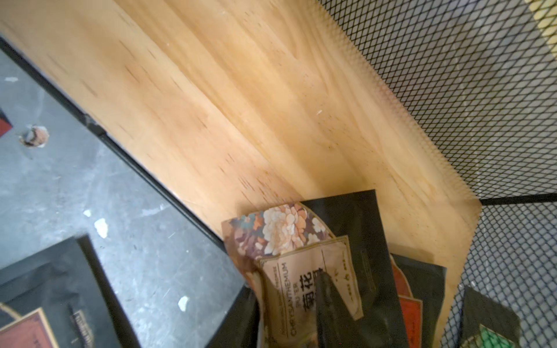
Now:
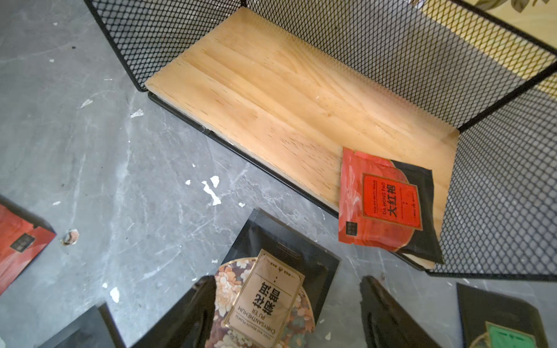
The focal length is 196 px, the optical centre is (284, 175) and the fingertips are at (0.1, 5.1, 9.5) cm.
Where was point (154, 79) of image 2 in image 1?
out of view
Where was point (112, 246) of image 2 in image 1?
[99, 164]
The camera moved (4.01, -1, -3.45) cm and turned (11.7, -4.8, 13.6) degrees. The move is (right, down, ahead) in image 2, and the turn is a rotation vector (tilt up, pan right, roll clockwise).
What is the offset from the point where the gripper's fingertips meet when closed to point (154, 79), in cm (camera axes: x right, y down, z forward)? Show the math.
Same point in image 1: out of view, so can't triangulate
Depth by eye ≈ 18.1 cm
Right of the camera ≈ -12.1 cm
Down from the camera ≈ -8.3 cm
Offset = (right, down, depth) − fingertips = (-12.1, -8.3, 18.1) − (0.1, 5.1, 9.5) = (-12.2, -13.4, 8.6) cm
Is that point where the fingertips would close? no
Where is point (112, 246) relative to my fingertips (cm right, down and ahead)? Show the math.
Same point in image 1: (99, 164)
Lens distortion: small
Corrected for the turn = (99, 164) rotated by (-11.7, 4.8, -13.6) degrees = (130, 244)
Disparity in x = 130 − 112 = 18 px
Pixels from centre = 130 − 284 = -154 px
Depth = (focal length × move right − pixels from centre × move ahead) ÷ disparity = (196 × 4.01 − (-154) × (-3.45)) ÷ 18 = (785.96 − 531.3) ÷ 18 = 254.66 ÷ 18 = 14.1 cm
Right of the camera ≈ -12.4 cm
Down from the camera ≈ 4.8 cm
Offset = (right, down, depth) − fingertips = (-12.4, 4.8, 14.1) − (0.1, 5.1, 9.5) = (-12.5, -0.3, 4.6) cm
Is that point where the fingertips would close? no
